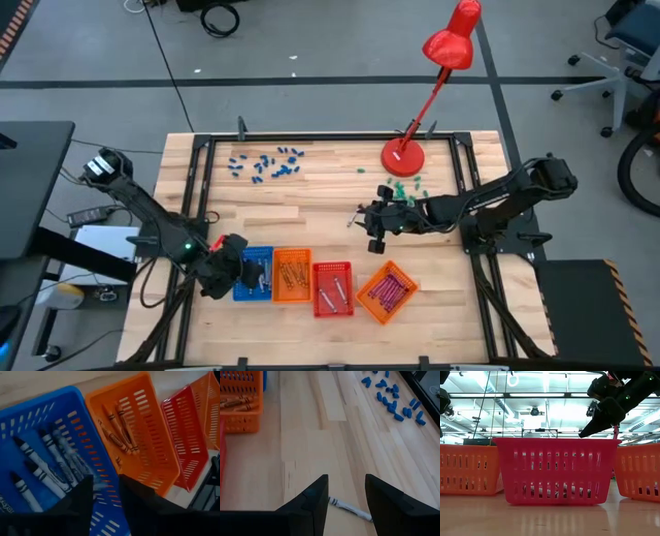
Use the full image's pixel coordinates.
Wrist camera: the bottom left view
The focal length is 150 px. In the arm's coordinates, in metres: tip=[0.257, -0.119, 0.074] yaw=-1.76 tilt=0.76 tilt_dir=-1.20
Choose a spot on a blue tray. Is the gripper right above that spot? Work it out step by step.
Blue tray: pixel (2, 430)
Spot straight below the gripper: (61, 472)
Gap right in the image ≈ -0.061 m
Gap up in the image ≈ 0.038 m
Image right, in the arm's axes = (cos(yaw), sin(yaw)) = (cos(-1.76), sin(-1.76)) = (-0.188, -0.982)
Image up, in the arm's axes = (-sin(yaw), cos(yaw)) = (0.982, -0.188)
Move = gap right * image right + gap up * image up = -0.061 * (-0.188, -0.982) + 0.038 * (0.982, -0.188) = (0.049, 0.053) m
Target = tip + move = (0.257, -0.119) + (0.049, 0.053) = (0.306, -0.066) m
Length of the move = sqrt(0.049^2 + 0.053^2) = 0.072 m
Lined up (within 0.02 m)? 0.072 >= 0.02, so no
